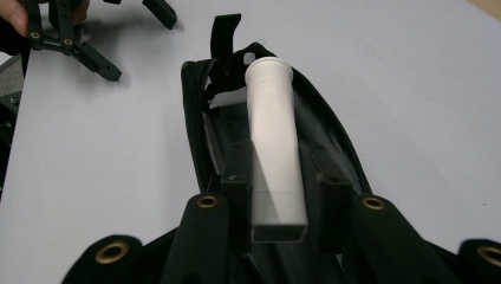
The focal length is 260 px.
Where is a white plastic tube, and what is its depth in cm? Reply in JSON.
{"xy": [272, 135], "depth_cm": 10.0}
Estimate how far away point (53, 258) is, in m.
0.173
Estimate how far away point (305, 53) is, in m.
0.273
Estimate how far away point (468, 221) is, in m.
0.172
